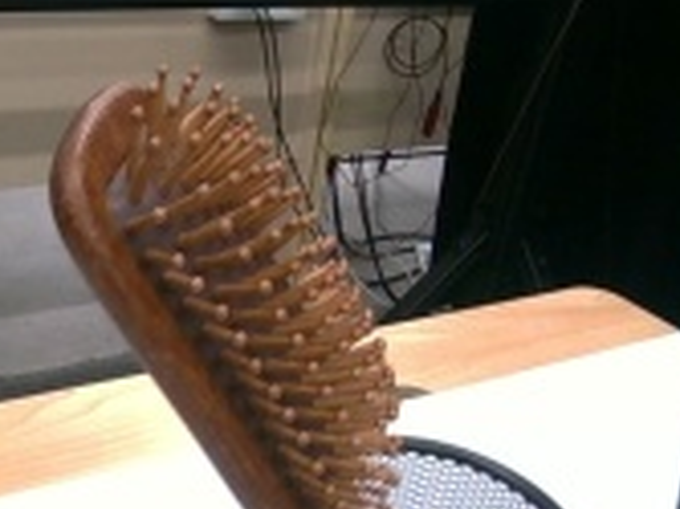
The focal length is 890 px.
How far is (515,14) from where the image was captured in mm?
1432

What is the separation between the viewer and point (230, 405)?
0.192 metres

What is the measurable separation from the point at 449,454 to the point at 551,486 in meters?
0.178

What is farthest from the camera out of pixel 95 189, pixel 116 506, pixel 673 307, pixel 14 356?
pixel 673 307

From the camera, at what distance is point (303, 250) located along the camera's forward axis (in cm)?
20.7

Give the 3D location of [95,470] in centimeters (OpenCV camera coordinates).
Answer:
(-11.3, 10.0, 39.2)

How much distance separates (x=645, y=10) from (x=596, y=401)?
108.1 cm

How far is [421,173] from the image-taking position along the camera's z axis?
2.244 m

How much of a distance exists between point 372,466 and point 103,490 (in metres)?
0.207

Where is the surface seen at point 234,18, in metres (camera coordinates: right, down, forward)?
(-0.181, -0.388, 1.489)

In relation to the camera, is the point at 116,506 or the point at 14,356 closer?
the point at 116,506

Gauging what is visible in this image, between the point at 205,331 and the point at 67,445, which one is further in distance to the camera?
the point at 67,445

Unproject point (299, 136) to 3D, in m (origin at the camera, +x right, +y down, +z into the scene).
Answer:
(-0.083, -0.216, 1.671)

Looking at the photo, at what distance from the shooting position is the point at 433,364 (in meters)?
0.561

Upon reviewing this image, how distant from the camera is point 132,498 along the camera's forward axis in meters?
0.380

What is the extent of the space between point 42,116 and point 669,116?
39.43 inches

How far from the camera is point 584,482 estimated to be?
0.455 meters

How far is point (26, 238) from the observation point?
191.6cm

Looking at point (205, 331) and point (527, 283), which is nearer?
point (205, 331)

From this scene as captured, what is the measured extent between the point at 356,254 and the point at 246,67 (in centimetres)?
58.0

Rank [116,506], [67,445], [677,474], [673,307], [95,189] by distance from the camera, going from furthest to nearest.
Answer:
[673,307]
[677,474]
[67,445]
[116,506]
[95,189]

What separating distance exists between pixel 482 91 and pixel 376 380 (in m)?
1.315

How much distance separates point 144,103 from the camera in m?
0.199
